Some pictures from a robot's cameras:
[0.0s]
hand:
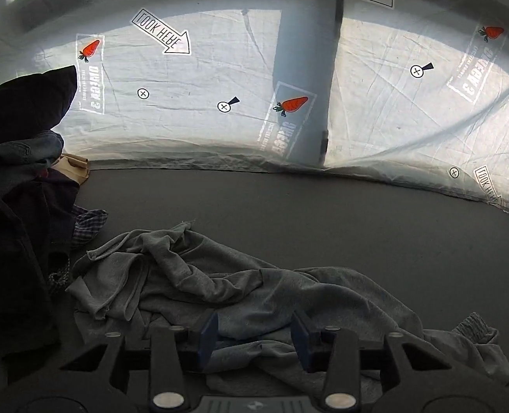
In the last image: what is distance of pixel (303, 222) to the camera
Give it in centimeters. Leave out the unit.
54.0
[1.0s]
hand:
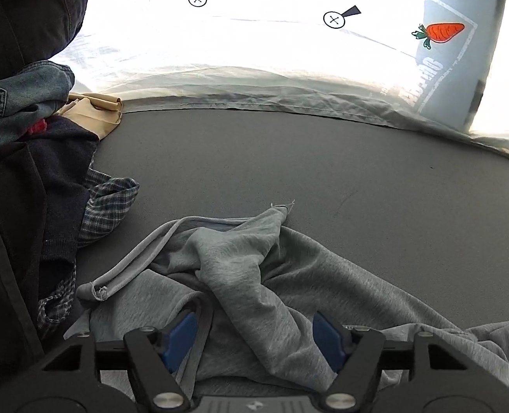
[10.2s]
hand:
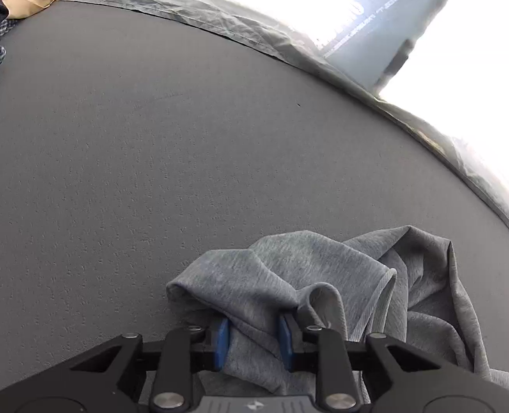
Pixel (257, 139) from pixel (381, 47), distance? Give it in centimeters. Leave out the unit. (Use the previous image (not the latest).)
22.3
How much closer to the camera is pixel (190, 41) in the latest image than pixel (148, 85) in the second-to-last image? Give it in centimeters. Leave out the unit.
16.3
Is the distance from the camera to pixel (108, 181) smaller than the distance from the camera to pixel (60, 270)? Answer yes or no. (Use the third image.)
no
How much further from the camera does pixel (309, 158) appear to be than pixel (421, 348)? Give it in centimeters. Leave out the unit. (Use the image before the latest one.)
28.4
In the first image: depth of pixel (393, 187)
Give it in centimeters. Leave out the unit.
64.9
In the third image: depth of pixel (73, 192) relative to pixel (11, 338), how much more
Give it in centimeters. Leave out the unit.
6.4
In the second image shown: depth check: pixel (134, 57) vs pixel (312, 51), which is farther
pixel (134, 57)
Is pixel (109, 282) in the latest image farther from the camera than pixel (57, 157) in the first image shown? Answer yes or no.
no
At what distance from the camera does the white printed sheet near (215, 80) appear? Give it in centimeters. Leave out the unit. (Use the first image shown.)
57.3
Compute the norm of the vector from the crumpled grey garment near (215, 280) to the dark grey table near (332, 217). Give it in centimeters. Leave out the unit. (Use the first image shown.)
26.4
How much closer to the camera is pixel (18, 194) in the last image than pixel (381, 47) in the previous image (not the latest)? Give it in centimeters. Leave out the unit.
16.4
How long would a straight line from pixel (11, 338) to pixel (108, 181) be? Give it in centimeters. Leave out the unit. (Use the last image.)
13.1
